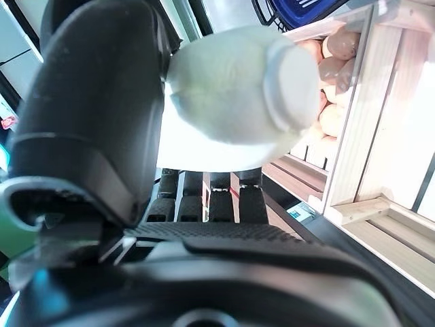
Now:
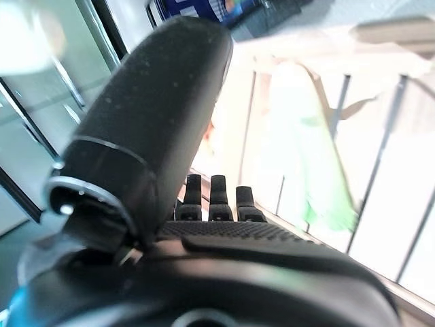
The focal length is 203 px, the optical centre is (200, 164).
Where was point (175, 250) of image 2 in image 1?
on the gripper
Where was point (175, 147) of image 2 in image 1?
moved
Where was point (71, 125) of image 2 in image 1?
hidden
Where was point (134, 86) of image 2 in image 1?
on the gripper
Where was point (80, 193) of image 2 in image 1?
on the gripper
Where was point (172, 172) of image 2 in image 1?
moved
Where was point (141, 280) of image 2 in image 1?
on the gripper
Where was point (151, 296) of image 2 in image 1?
on the gripper
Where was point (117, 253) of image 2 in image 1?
on the gripper
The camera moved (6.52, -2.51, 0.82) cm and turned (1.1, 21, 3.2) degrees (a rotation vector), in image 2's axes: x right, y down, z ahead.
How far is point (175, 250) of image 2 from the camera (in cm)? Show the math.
Same point in image 1: it moves with the camera, so can't triangulate
Depth ≈ 5.8 cm
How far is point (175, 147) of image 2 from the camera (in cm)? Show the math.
Same point in image 1: it moved, so can't triangulate
Depth ≈ 6.0 cm
